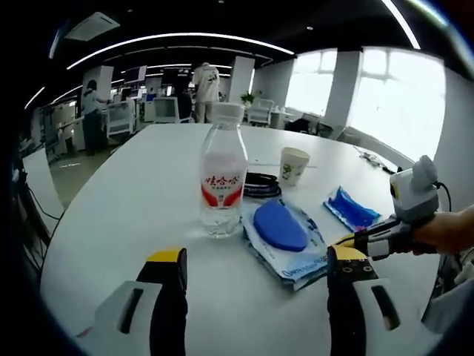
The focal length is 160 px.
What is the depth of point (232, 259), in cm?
18.8
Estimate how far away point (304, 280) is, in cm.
15.9
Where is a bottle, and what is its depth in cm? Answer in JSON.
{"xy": [224, 159], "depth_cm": 15.4}
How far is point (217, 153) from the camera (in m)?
0.151
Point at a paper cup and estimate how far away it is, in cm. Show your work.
Pixel: (293, 162)
Edges: (280, 165), (304, 168)
Size in the image = √((304 − 280)² + (168 − 165)²) = 24 px
Actual size ≈ 5.7 cm
Depth = focal length × actual size ÷ size in the image = 160 × 5.7 ÷ 24 = 38.0 cm
